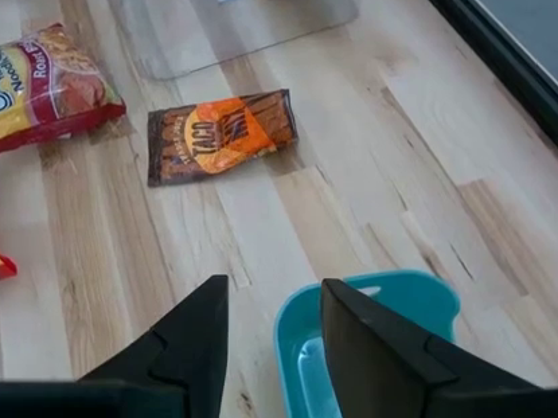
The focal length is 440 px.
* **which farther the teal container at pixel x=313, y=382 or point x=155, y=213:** point x=155, y=213
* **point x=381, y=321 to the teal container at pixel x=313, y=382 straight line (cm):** 21
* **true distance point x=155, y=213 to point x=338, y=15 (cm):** 27
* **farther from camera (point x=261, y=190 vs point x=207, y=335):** point x=261, y=190
